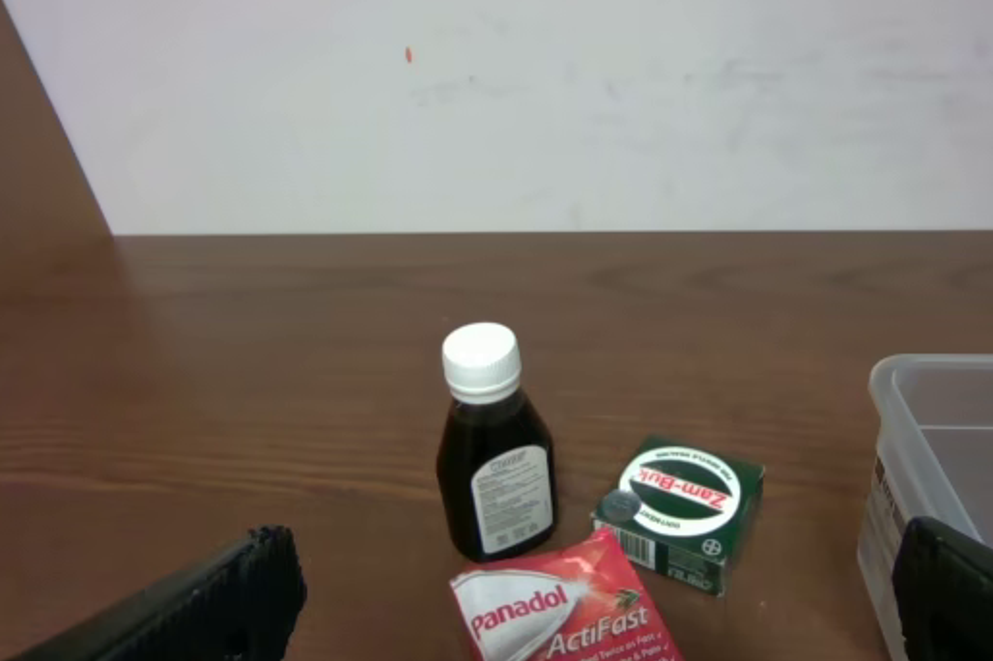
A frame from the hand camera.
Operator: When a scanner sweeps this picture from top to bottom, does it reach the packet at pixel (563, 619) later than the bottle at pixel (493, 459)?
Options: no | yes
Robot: yes
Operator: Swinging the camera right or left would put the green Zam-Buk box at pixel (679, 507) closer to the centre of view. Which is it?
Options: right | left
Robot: right
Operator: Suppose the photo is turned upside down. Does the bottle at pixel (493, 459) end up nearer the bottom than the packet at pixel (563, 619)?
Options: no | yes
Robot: yes
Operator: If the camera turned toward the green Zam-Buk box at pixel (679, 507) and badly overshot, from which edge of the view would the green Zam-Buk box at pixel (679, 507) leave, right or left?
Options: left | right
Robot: left
